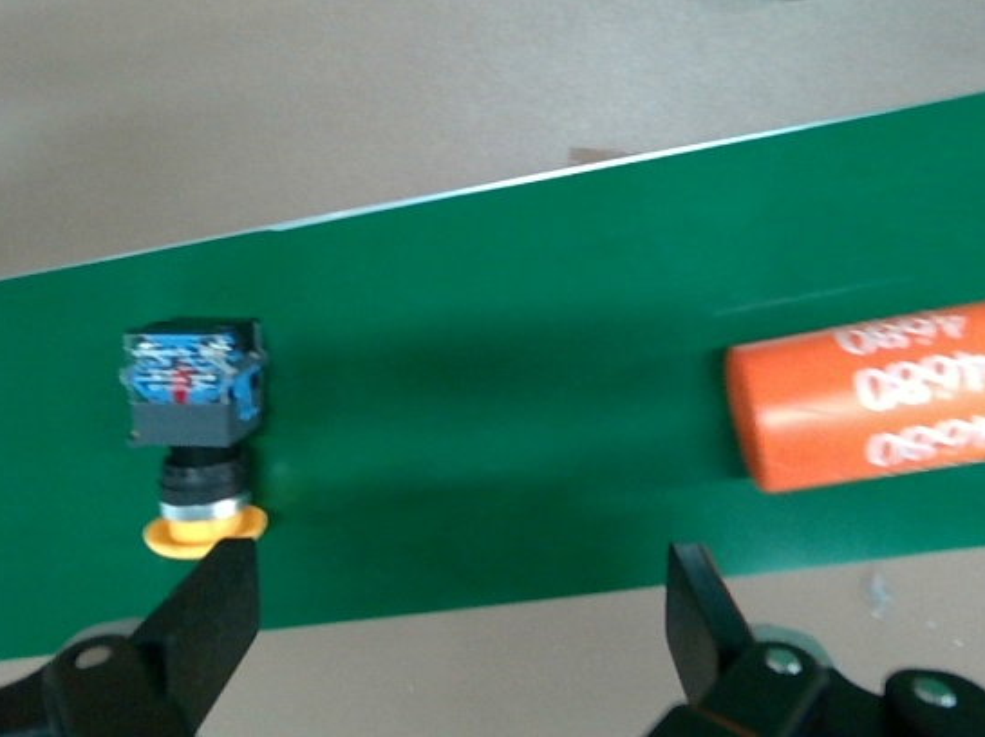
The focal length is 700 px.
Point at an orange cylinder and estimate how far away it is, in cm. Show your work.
Position in the image: (953, 385)
Edges: (886, 318), (911, 469)
Size in the image = √((911 − 886)² + (469 − 318)²) = 153 px
Actual size ≈ 4.5 cm
Distance = focal length × actual size ÷ size in the image = 700 × 4.5 ÷ 153 = 20.6 cm
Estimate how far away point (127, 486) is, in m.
0.257
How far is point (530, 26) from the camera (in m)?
0.291
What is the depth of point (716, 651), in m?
0.114
